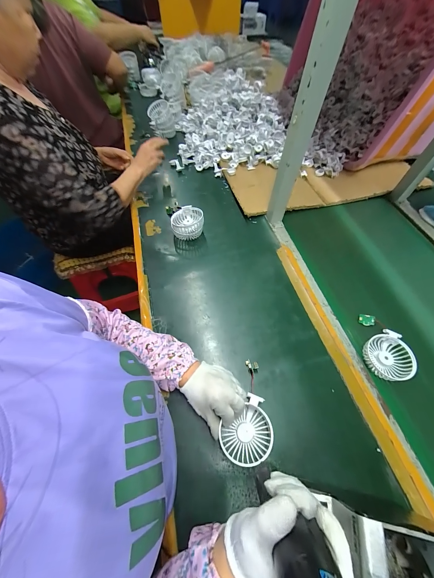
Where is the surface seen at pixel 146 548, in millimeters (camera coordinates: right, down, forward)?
(-64, 237, 202)

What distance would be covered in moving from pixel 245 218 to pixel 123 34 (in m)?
1.135

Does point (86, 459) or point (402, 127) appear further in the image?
point (402, 127)

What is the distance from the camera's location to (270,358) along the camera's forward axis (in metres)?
0.458

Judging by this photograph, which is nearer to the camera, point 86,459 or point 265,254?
point 86,459

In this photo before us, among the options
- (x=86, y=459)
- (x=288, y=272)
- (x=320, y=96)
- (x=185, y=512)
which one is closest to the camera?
(x=86, y=459)

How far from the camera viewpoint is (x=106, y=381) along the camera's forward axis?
246 mm

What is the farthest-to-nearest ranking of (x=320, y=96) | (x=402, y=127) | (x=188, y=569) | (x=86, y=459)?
(x=402, y=127), (x=320, y=96), (x=188, y=569), (x=86, y=459)

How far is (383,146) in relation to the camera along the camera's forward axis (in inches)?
27.53

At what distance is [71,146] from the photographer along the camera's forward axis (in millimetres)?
583

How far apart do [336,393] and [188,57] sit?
4.650 ft

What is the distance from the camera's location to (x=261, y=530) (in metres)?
0.177

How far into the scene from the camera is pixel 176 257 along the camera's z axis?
2.034ft

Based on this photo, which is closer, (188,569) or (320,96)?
(188,569)

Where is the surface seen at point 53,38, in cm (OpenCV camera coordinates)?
(-52.1, -80.0, 70.6)

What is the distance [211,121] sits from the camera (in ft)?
2.650

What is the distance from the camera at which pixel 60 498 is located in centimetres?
17.3

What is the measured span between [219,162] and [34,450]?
0.863 metres

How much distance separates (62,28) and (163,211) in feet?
2.228

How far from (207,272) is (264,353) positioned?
244 millimetres

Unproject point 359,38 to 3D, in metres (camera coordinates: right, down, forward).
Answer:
(0.506, -0.886, 0.782)

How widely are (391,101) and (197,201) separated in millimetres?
686

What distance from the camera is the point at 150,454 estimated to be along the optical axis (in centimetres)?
24.9
